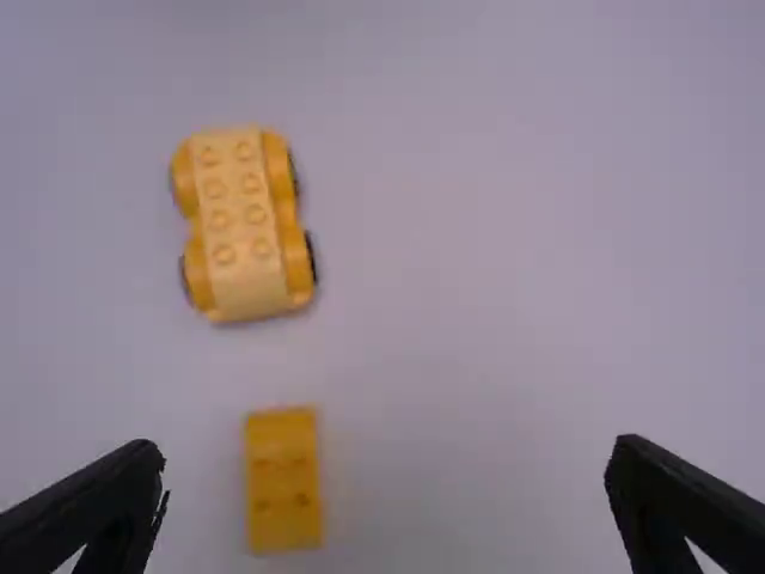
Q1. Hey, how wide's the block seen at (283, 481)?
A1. The block seen at (283, 481): about 0.032 metres.

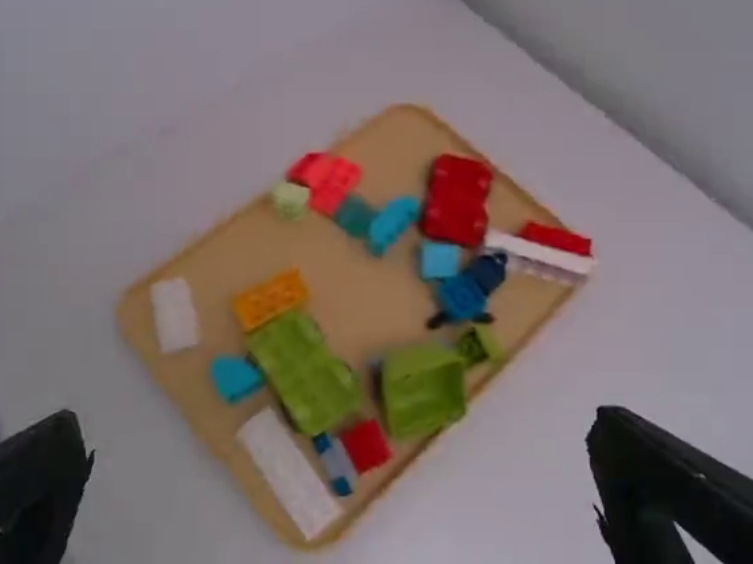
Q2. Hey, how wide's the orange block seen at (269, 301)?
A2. The orange block seen at (269, 301): about 0.032 metres.

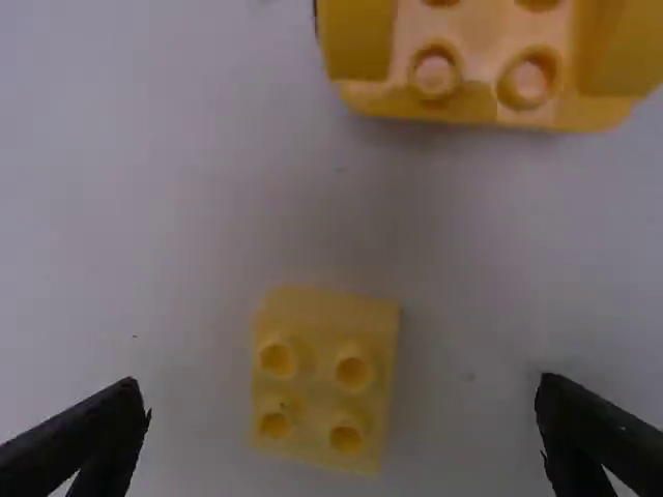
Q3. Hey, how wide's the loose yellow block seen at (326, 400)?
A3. The loose yellow block seen at (326, 400): about 0.031 metres.

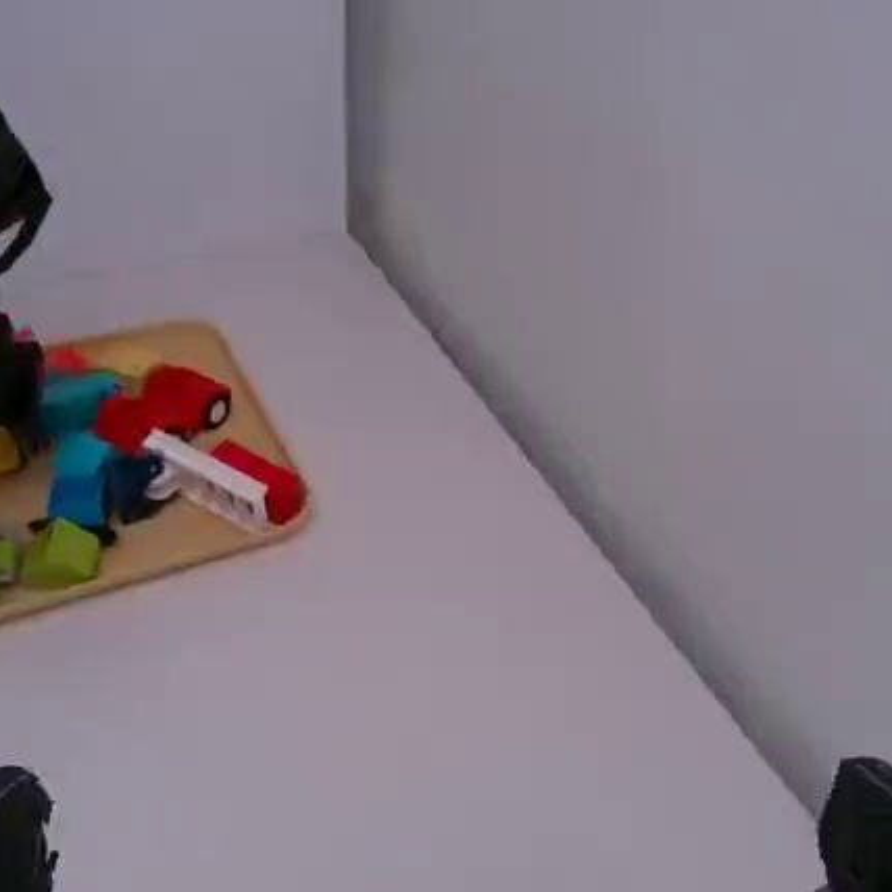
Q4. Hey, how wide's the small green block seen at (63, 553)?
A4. The small green block seen at (63, 553): about 0.044 metres.

